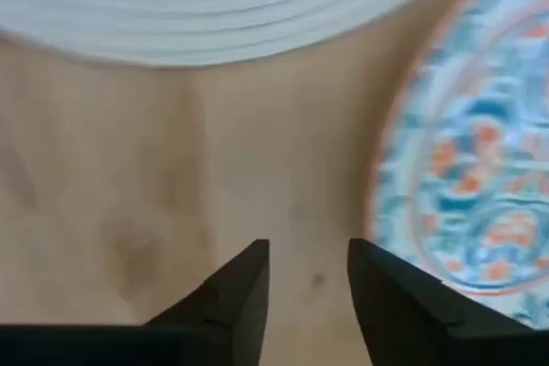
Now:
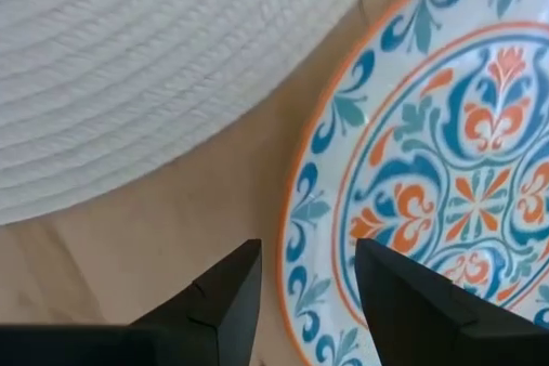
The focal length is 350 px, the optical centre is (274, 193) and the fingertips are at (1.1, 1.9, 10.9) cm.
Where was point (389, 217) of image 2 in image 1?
[466, 153]
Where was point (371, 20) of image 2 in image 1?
out of view
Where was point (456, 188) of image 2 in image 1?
[527, 143]
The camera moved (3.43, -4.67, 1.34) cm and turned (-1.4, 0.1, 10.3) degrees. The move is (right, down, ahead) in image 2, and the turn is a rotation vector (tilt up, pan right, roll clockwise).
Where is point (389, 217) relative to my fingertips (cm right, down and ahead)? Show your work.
In image 1: (466, 153)
Lens distortion: small
Corrected for the turn = (466, 153) rotated by (1.4, -0.1, -10.3) degrees = (455, 111)
Parallax in y = 111 - 217 = -106 px
Pixels from centre = 111 - 193 = -82 px
Depth = (focal length · move down - pixels from centre · move ahead) / parallax = (350 · (-4.67) - (-82) · 1.34) / (-106) = (-1634.5 - (-109.88)) / (-106) = -1524.62 / (-106) = 14.4 cm
Right of the camera = (x - centre x) · depth / focal length = (389 - 274) · 14.4 / 350 = 4.7 cm
Down from the camera = (y - centre y) · depth / focal length = (217 - 193) · 14.4 / 350 = 1.0 cm
From the fingertips = (right, down, depth) - fingertips = (4.7, 1.0, 14.4) - (1.1, 1.9, 10.9) = (3.6, -0.9, 3.5) cm
Would closing now pinch that exact spot? no
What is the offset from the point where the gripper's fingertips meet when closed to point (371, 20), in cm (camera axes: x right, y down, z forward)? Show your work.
In image 1: out of view, so can't triangulate
Depth ≈ 11.8 cm
Right of the camera = (x - centre x) · depth / focal length = (371 - 274) · 11.8 / 350 = 3.3 cm
Down from the camera = (y - centre y) · depth / focal length = (20 - 193) · 11.8 / 350 = -5.8 cm
From the fingertips = (right, down, depth) - fingertips = (3.3, -5.8, 11.8) - (1.1, 1.9, 10.9) = (2.2, -7.7, 0.9) cm
Would closing now pinch that exact spot? no
